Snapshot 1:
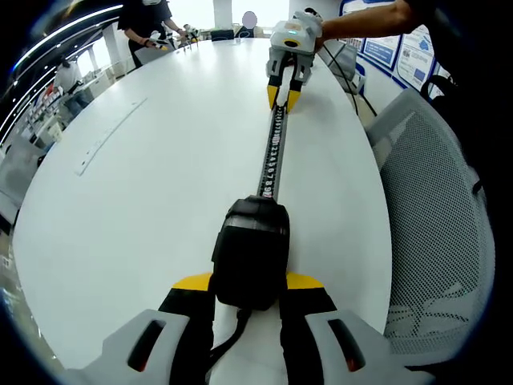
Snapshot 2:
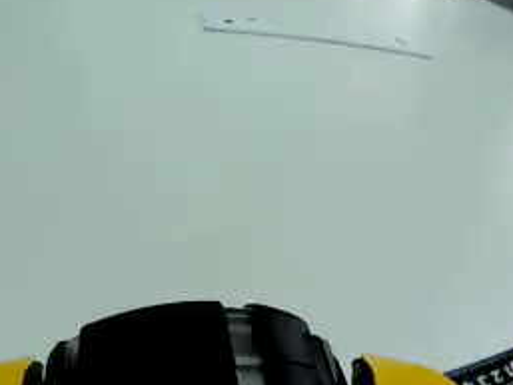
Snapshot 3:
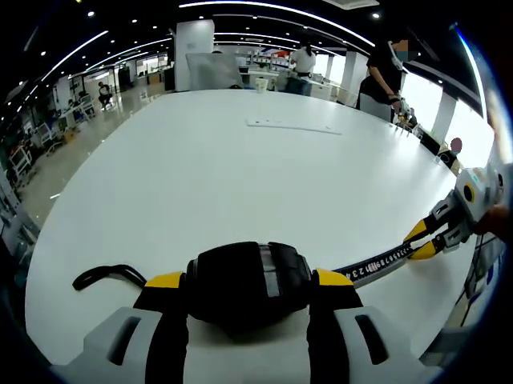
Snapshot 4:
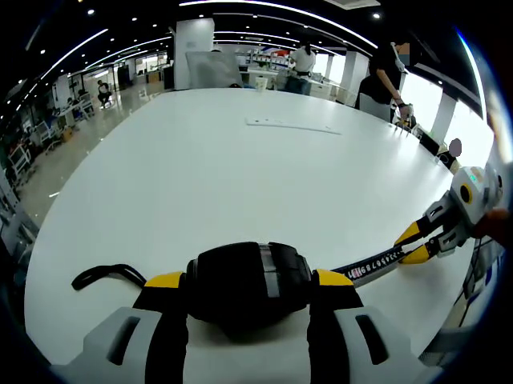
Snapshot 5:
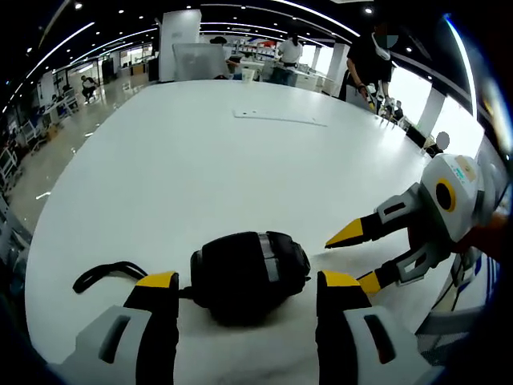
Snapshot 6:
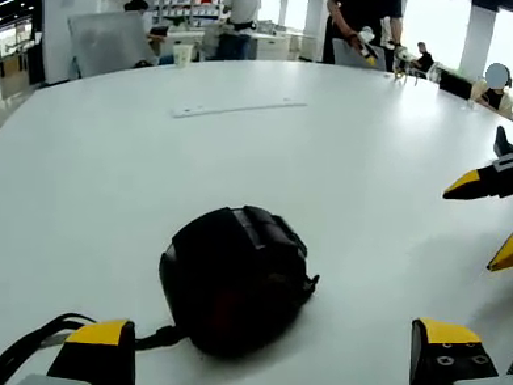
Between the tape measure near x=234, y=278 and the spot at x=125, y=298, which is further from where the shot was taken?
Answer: The spot at x=125, y=298
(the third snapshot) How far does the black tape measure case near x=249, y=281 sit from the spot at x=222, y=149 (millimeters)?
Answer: 304 mm
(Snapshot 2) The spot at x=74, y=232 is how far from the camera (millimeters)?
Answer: 214 mm
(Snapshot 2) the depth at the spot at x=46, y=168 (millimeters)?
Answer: 245 mm
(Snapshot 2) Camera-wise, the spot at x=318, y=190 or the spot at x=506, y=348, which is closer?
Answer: The spot at x=506, y=348
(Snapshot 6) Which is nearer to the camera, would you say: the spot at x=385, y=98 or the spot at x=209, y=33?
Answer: The spot at x=385, y=98
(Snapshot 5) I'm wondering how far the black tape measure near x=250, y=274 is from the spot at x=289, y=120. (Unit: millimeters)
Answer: 487 mm
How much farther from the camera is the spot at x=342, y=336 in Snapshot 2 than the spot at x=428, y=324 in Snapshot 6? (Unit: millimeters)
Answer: 108 mm
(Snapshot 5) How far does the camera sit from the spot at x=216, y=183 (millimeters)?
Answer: 254 mm
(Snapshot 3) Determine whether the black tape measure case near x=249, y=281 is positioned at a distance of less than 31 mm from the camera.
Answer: Nope
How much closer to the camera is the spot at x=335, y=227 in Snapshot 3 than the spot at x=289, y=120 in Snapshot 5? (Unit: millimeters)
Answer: 262 mm
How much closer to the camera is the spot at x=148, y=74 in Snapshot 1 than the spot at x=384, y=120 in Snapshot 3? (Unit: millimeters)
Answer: 456 mm
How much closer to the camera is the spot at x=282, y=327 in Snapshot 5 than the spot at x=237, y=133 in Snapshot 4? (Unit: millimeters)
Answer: 261 mm
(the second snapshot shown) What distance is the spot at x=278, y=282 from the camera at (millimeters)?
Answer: 217 mm
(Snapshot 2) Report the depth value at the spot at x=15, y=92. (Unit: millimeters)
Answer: 302 mm
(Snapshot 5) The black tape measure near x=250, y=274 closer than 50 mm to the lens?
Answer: Nope
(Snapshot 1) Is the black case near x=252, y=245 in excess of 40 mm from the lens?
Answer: Yep
